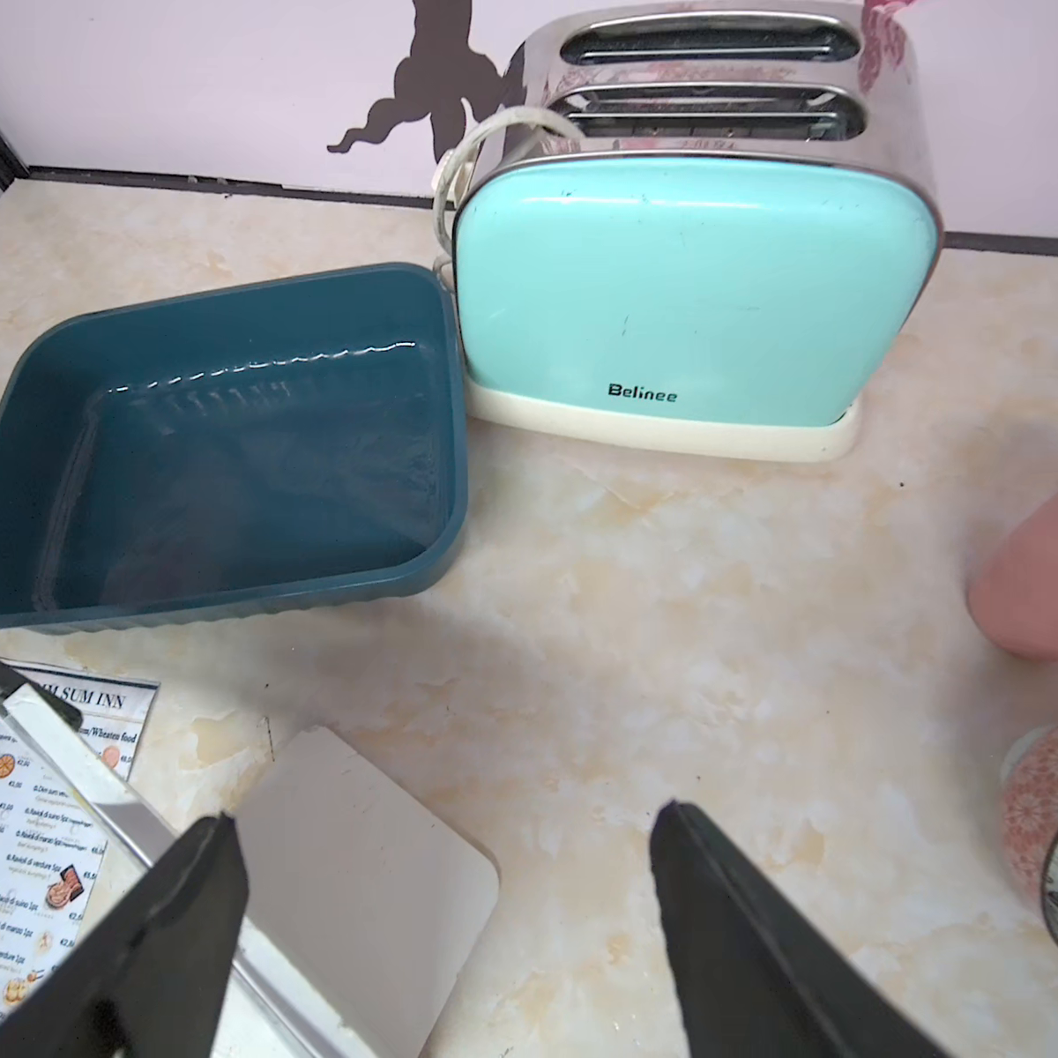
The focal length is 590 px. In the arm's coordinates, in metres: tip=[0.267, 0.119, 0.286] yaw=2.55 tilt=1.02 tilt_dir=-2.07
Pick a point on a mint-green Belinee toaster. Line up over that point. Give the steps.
Mint-green Belinee toaster: at (694, 258)
Spot straight below the gripper: (523, 884)
Offset right in the picture ≈ 0.110 m
Offset up in the picture ≈ 0.257 m
Picture right, in the arm's axes = (cos(yaw), sin(yaw)) = (cos(2.55), sin(2.55)) = (-0.830, 0.558)
Picture up, in the arm's axes = (-sin(yaw), cos(yaw)) = (-0.558, -0.830)
Move = offset right × picture right + offset up × picture up = 0.110 × (-0.830, 0.558) + 0.257 × (-0.558, -0.830) = (-0.235, -0.152) m
New position = tip + move = (0.267, 0.119) + (-0.235, -0.152) = (0.032, -0.033) m
Distance to move = √((-0.235)² + (-0.152)²) = 0.280 m
Already lined up (within 0.02 m)? 0.280 ≥ 0.02, so no
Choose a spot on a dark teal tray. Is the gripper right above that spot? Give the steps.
Dark teal tray: at (224, 465)
Spot straight below the gripper: (523, 884)
Offset right in the picture ≈ -0.229 m
Offset up in the picture ≈ 0.278 m
Picture right, in the arm's axes = (cos(yaw), sin(yaw)) = (cos(2.55), sin(2.55)) = (-0.830, 0.558)
Picture up, in the arm's axes = (-sin(yaw), cos(yaw)) = (-0.558, -0.830)
Move = offset right × picture right + offset up × picture up = -0.229 × (-0.830, 0.558) + 0.278 × (-0.558, -0.830) = (0.035, -0.359) m
New position = tip + move = (0.267, 0.119) + (0.035, -0.359) = (0.302, -0.240) m
Distance to move = √(0.035² + (-0.359)²) = 0.361 m
Lined up (within 0.02 m)? 0.361 ≥ 0.02, so no
